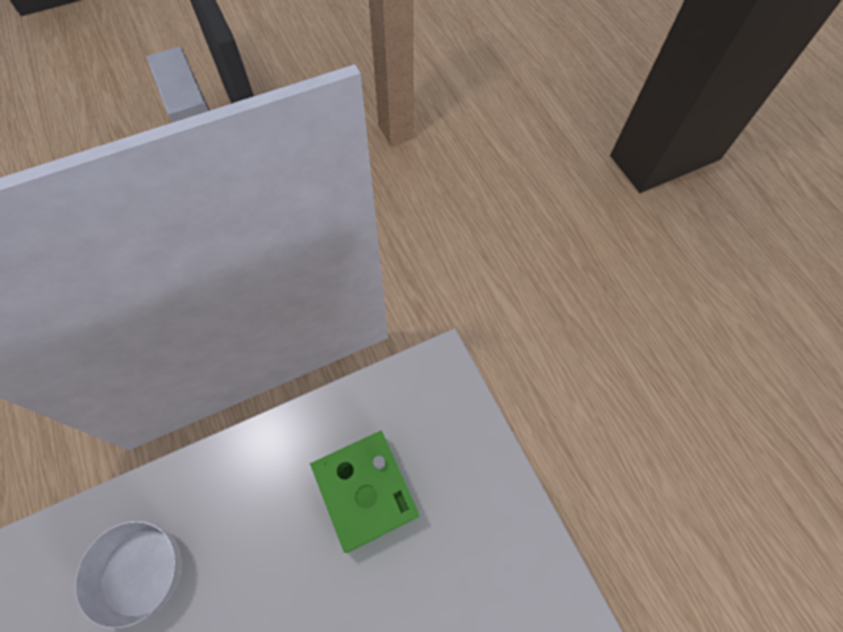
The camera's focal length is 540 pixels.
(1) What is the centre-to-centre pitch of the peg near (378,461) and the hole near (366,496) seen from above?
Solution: approx. 0.043 m
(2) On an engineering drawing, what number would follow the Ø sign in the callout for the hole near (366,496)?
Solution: approx. 0.028 m
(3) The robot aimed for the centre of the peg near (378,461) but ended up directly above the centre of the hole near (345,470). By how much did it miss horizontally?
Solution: approx. 0.044 m
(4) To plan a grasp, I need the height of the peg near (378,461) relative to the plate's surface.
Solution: approx. 0.015 m
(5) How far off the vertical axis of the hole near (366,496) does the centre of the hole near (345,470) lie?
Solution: approx. 0.041 m
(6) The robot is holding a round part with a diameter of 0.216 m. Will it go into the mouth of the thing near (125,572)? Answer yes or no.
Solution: no
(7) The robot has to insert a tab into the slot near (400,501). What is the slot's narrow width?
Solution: approx. 0.011 m
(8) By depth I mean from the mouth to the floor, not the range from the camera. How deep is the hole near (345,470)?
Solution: approx. 0.037 m
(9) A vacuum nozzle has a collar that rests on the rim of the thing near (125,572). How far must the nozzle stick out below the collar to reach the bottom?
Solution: approx. 0.041 m
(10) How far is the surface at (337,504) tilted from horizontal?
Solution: approx. 0°
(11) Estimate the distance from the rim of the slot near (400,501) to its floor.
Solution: approx. 0.015 m
